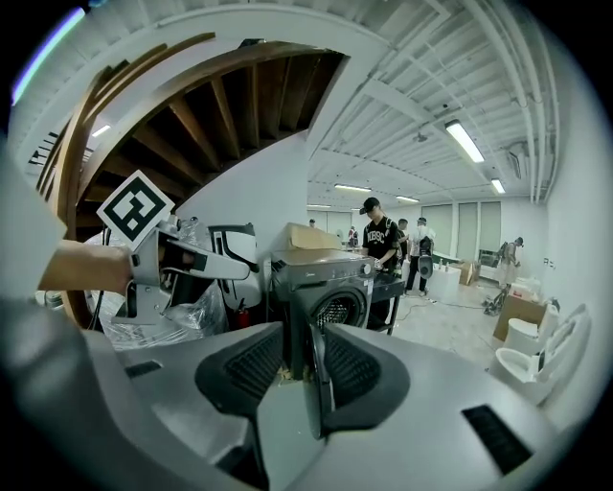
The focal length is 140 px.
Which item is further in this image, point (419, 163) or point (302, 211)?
point (419, 163)

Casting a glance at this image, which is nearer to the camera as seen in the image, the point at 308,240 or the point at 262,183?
the point at 308,240

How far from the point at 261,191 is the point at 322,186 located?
3.213m

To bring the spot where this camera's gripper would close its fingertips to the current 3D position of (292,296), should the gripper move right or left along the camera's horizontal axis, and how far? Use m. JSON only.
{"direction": "left", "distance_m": 0.061}

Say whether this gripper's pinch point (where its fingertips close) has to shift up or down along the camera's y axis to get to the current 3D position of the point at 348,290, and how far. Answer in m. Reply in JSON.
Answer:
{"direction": "down", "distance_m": 0.177}

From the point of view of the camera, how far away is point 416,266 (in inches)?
105.78

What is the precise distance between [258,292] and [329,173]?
345.1cm

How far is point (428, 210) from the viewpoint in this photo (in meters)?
4.503

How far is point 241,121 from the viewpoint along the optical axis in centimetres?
102.6

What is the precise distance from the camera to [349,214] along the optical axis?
18.642 ft

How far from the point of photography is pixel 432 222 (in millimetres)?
4390

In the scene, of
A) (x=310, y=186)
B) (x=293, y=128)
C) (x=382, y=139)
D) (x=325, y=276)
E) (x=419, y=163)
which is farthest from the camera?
(x=310, y=186)

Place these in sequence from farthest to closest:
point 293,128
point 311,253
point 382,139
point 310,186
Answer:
point 310,186, point 382,139, point 293,128, point 311,253

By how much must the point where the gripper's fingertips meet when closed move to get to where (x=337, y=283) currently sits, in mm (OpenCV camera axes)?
(175, 126, 659)

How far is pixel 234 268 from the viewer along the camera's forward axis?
0.555 ft

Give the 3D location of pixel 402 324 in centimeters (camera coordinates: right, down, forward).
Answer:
(136.7, 105.4, 170.7)

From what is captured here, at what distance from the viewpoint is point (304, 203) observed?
195.1cm

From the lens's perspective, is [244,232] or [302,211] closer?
[244,232]

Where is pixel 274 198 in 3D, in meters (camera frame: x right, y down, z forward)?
(-0.414, -0.662, 1.786)

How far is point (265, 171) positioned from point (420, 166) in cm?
330.0

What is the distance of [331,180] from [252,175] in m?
3.089

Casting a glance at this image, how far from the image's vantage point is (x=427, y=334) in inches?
55.20

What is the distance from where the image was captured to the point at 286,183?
5.928ft

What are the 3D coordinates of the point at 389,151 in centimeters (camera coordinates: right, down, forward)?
(154.9, -186.0, 218.4)

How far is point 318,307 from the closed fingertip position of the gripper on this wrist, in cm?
68.8

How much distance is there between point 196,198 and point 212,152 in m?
0.615

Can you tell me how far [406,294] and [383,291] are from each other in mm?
2151
